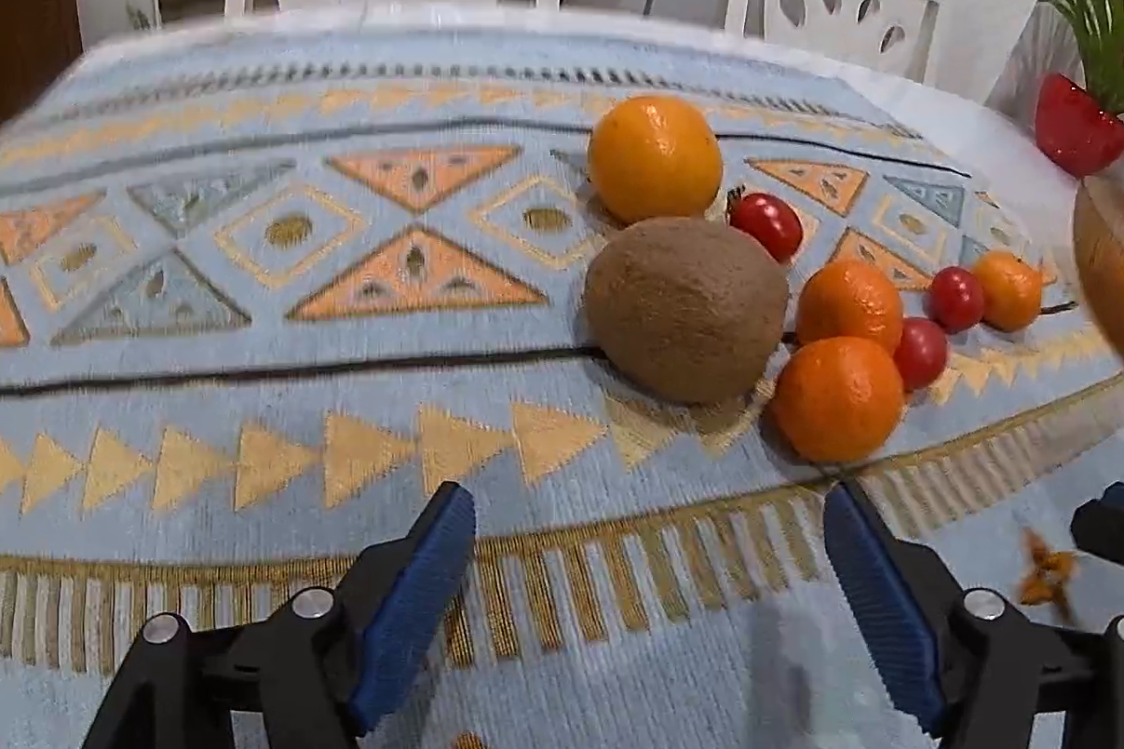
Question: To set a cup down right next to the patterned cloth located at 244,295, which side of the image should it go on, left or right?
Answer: left

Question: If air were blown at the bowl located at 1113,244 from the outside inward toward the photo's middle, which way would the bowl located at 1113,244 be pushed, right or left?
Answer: left

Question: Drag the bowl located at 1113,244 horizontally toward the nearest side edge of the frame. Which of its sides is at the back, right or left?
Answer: left

